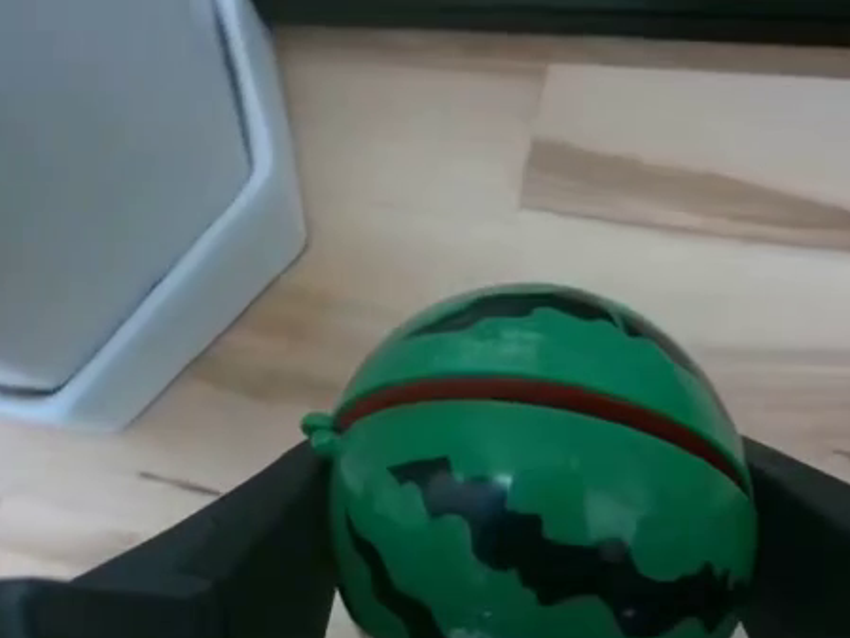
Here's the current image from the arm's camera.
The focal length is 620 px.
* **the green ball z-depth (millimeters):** 65
